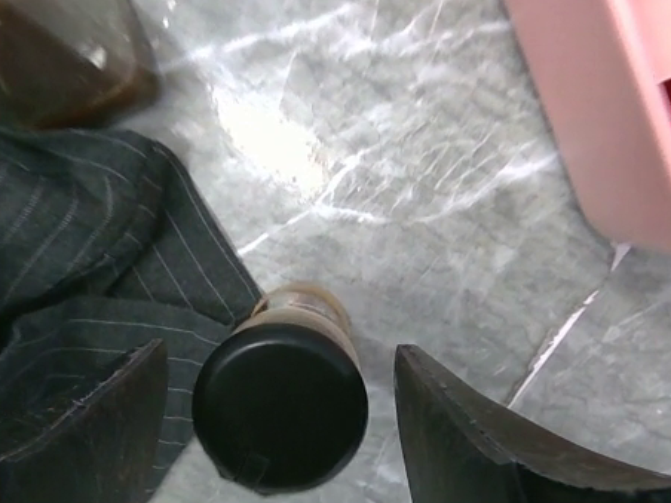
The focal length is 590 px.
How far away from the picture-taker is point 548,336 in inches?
9.35

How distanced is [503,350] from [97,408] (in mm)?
178

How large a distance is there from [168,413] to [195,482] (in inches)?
1.46

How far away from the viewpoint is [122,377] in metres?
0.112

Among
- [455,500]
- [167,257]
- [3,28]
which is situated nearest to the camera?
[455,500]

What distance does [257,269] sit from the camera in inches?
9.21

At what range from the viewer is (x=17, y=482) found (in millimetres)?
69

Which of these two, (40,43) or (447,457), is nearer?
(447,457)

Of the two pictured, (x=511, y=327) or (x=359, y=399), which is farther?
(x=511, y=327)

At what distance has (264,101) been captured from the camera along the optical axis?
9.11 inches

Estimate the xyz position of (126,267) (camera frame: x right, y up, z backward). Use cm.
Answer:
(-8.1, -0.6, -22.3)

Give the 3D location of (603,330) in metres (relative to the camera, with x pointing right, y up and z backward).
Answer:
(0.107, -0.032, -0.238)

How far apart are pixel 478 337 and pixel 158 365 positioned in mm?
142

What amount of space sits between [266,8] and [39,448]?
0.644ft

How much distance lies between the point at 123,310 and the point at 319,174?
0.093 meters

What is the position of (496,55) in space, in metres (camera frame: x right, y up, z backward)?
(0.062, 0.075, -0.233)

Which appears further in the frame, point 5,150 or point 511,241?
point 511,241

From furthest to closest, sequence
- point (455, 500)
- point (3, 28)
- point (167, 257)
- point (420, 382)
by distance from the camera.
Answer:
point (167, 257) > point (3, 28) > point (420, 382) > point (455, 500)

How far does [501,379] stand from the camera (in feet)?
0.780

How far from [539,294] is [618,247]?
3.6 cm

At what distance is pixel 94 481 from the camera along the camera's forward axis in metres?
0.094

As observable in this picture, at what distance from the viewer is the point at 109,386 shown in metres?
0.106

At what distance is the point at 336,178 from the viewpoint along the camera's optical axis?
23.3cm
